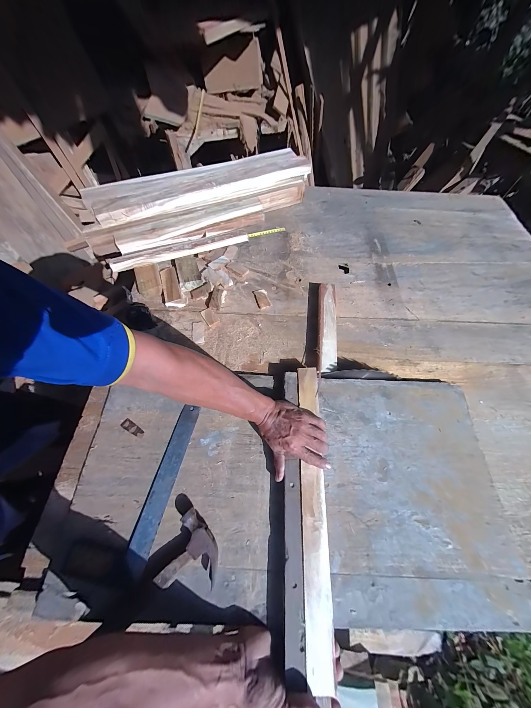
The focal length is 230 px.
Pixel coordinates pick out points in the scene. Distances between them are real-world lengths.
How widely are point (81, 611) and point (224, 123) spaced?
2214 millimetres

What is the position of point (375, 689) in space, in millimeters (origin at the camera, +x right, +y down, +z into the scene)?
(199, 610, 410)

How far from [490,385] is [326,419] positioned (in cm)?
42.5

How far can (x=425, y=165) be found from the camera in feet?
6.18

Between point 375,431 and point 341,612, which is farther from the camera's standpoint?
point 375,431

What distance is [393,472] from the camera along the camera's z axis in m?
0.44

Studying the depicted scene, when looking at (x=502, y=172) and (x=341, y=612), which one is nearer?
(x=341, y=612)

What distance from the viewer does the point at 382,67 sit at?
5.464ft

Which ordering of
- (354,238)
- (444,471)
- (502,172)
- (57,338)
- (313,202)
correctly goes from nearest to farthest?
1. (57,338)
2. (444,471)
3. (354,238)
4. (313,202)
5. (502,172)

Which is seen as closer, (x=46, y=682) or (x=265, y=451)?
(x=46, y=682)

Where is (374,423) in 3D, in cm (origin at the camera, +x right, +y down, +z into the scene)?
(23.4, 15.0, 48.3)

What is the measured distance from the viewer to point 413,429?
482mm

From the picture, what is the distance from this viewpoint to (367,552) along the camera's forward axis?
1.277 ft

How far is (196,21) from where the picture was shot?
113.9 centimetres

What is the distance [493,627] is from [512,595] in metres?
0.06

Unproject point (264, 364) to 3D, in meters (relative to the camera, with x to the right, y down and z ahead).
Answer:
(-0.003, 0.026, 0.545)

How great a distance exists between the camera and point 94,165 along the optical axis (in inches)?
61.52

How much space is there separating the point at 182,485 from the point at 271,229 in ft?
2.53

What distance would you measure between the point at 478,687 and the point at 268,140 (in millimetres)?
2710

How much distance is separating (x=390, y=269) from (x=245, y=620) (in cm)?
87.3

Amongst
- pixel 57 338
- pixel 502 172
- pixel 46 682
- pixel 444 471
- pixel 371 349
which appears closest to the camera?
pixel 57 338

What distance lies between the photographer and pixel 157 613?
0.34m

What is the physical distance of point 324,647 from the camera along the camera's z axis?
318mm
